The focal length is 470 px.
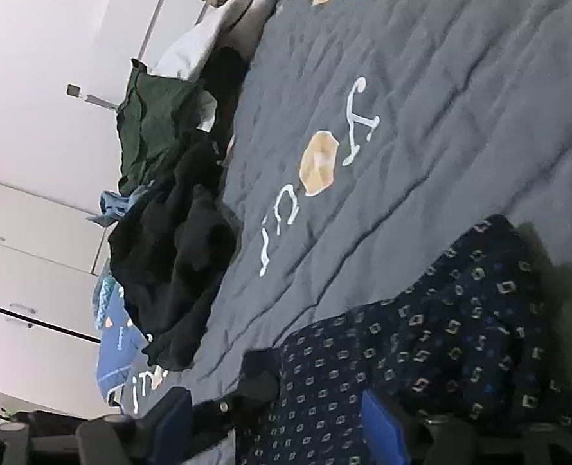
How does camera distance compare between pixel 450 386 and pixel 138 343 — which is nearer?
pixel 450 386

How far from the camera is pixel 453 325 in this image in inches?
6.22

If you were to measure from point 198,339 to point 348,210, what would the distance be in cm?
33.0

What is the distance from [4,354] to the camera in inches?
74.85

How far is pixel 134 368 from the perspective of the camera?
2.897 ft

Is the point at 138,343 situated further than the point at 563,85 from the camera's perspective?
Yes

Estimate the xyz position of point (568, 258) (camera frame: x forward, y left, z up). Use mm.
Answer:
(154, -104, -7)

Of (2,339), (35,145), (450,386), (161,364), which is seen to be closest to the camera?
(450,386)

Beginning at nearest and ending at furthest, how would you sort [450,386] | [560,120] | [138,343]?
[450,386]
[560,120]
[138,343]

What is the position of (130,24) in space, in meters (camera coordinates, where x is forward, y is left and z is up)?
(1.655, 0.587, 0.816)

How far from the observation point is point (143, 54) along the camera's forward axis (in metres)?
1.767

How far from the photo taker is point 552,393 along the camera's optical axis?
0.126m

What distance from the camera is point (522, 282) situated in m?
0.147

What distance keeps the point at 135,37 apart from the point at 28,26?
0.505 metres

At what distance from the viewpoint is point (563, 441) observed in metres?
0.072

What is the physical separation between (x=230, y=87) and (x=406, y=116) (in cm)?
80.8

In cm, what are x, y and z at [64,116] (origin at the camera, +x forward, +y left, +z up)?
(206.9, 104.7, 57.8)

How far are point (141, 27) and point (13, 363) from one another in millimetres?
1580

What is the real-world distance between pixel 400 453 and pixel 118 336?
46.63 inches

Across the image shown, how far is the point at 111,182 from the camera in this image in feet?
7.908

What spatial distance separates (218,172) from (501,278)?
73.3cm

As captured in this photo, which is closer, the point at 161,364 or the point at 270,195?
the point at 270,195

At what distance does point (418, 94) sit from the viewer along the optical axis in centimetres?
30.2
